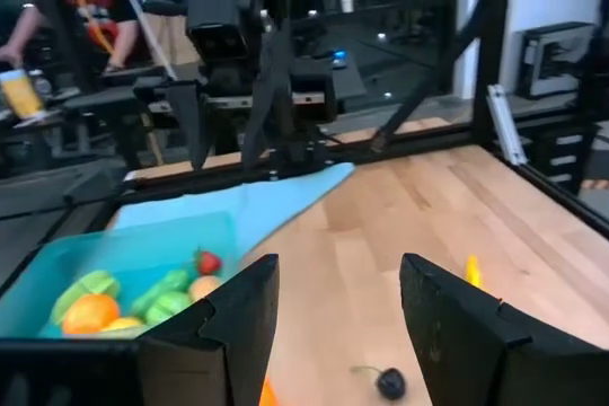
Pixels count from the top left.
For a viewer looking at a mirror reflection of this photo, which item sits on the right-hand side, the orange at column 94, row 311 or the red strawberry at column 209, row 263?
The orange.

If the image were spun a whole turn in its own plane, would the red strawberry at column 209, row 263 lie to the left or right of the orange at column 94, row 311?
Right.

